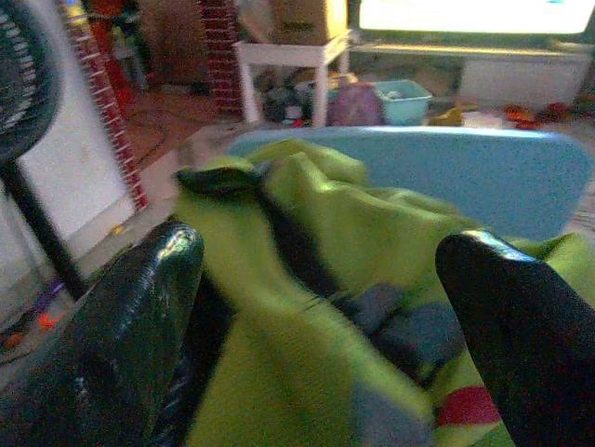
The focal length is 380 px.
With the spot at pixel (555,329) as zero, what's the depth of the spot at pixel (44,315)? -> Roughly 93.2 centimetres
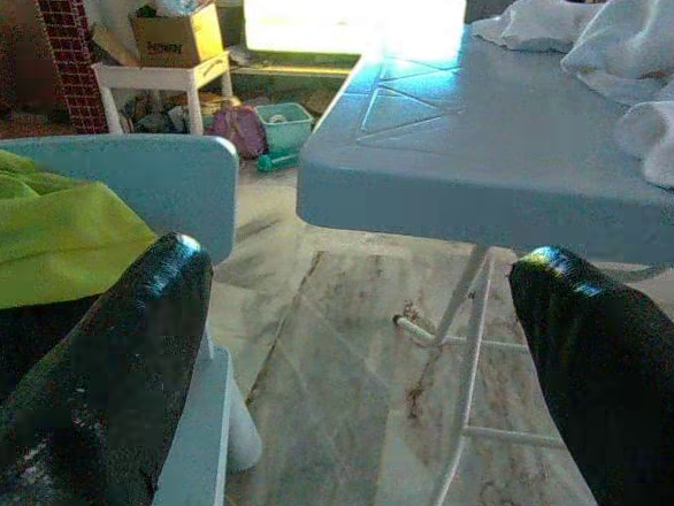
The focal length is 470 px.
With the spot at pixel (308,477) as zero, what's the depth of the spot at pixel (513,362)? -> Roughly 24.3 centimetres
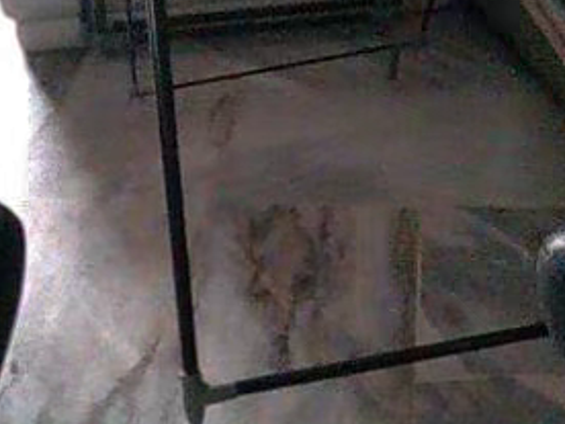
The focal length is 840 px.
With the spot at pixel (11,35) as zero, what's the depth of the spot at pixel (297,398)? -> Roughly -51.9 centimetres
